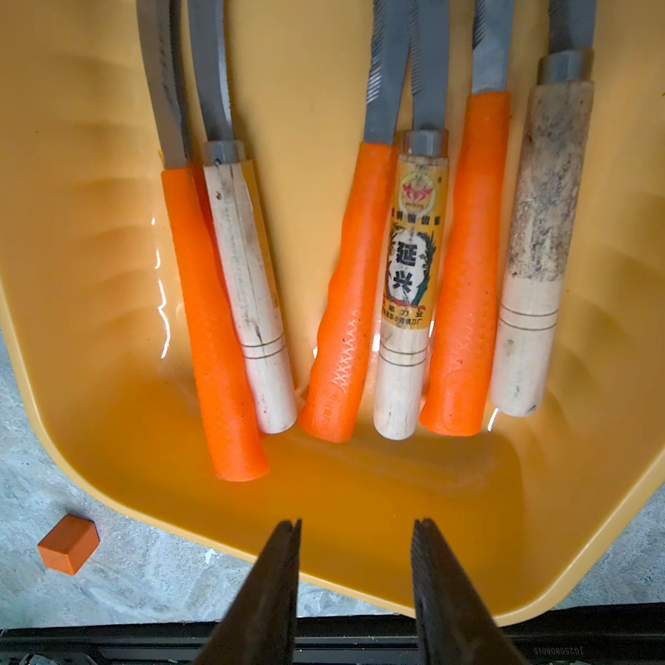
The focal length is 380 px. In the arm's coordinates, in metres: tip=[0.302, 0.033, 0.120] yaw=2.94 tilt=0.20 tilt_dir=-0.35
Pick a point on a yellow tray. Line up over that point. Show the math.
Yellow tray: at (33, 284)
Spot straight below the gripper: (387, 360)
Error right in the picture ≈ -0.142 m
Error up in the picture ≈ 0.036 m
Picture right, in the arm's axes = (cos(yaw), sin(yaw)) = (cos(2.94), sin(2.94)) = (-0.980, 0.200)
Picture up, in the arm's axes = (-sin(yaw), cos(yaw)) = (-0.200, -0.980)
Move = error right × picture right + error up × picture up = -0.142 × (-0.980, 0.200) + 0.036 × (-0.200, -0.980) = (0.132, -0.064) m
Target = tip + move = (0.302, 0.033) + (0.132, -0.064) = (0.434, -0.031) m
Distance to move = √(0.132² + (-0.064)²) = 0.147 m
Lined up already (within 0.02 m)? 0.147 ≥ 0.02, so no
